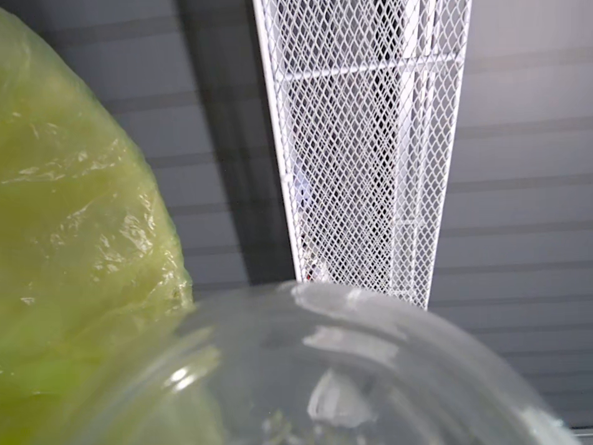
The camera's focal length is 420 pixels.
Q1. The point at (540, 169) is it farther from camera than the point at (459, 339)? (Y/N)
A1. N.

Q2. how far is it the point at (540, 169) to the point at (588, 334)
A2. 0.289 metres.

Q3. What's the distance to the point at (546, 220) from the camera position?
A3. 0.446 metres.

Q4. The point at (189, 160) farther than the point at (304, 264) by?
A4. 0.100 metres.

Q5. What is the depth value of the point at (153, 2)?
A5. 0.337 metres.

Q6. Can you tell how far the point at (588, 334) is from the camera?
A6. 0.558 metres.

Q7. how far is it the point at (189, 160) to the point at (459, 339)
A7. 0.381 metres.

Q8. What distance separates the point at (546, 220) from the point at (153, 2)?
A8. 0.421 metres.

